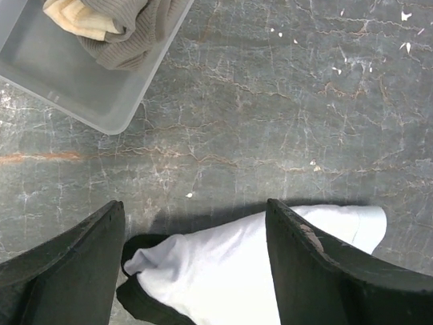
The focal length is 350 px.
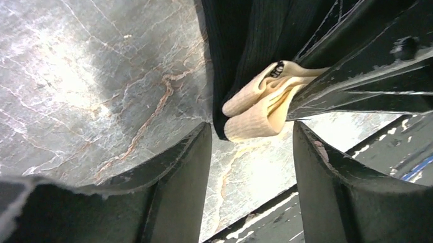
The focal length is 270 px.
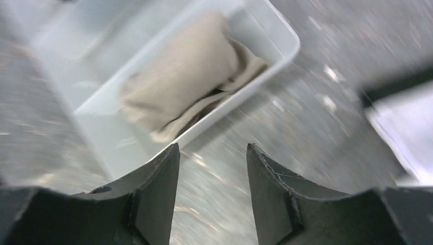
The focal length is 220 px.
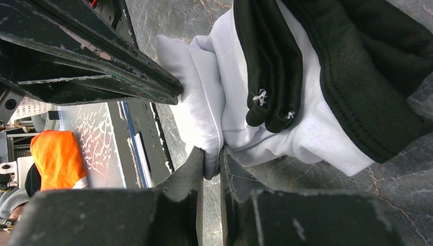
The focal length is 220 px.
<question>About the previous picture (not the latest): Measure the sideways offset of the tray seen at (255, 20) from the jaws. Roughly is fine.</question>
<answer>My estimate is 0.04 m to the right.</answer>
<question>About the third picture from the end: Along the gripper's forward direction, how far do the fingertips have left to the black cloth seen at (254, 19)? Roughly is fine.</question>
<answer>0.02 m forward.</answer>
